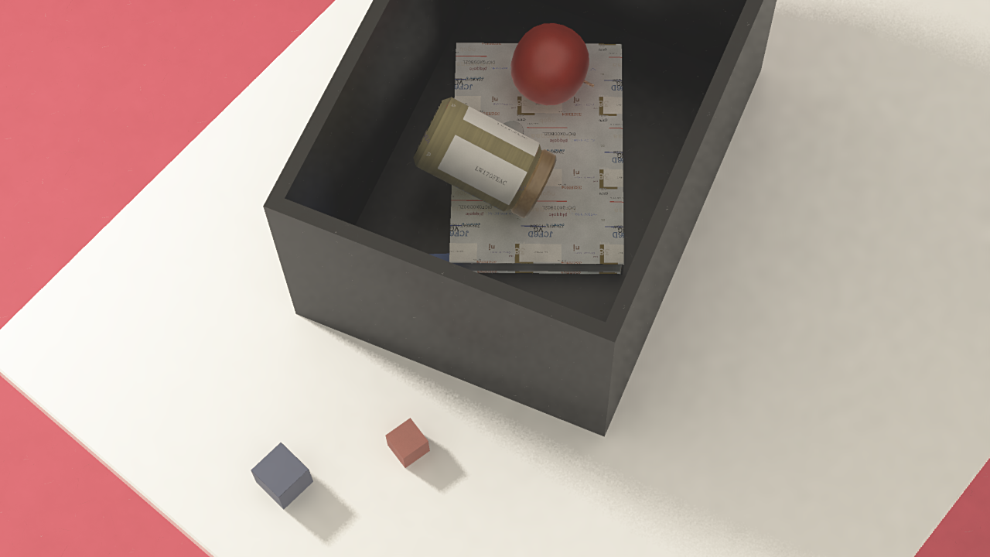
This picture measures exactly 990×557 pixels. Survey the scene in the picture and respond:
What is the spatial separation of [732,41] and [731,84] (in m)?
0.038

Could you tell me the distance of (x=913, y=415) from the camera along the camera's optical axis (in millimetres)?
1599

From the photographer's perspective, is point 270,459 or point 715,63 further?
point 715,63

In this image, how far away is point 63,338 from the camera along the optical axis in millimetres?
1644

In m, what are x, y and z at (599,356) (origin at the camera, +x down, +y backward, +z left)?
(0.061, -1.433, -0.082)

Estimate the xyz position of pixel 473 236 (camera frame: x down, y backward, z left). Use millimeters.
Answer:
(-38, -1648, 19)

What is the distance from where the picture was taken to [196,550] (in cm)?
226.4

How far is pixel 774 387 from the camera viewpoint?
1.612 meters

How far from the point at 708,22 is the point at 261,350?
50.7 cm

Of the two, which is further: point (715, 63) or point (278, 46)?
point (278, 46)

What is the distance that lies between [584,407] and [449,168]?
9.50 inches

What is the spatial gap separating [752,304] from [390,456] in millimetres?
352

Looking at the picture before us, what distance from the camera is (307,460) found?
5.224 ft

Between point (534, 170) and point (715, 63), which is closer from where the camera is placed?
point (534, 170)

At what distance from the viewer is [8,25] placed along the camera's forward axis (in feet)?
8.462

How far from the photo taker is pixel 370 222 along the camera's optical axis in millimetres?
1682

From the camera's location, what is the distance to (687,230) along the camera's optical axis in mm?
1625
